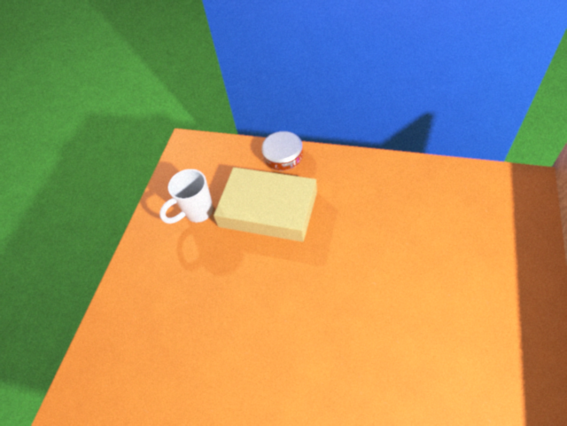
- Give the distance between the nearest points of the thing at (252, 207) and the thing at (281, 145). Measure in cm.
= 3.6
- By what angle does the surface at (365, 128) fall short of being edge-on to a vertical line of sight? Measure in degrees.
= 0
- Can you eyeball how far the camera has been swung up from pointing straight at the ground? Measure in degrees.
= 34
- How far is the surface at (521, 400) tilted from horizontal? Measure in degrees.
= 0
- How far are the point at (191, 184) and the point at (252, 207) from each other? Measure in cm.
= 13.5
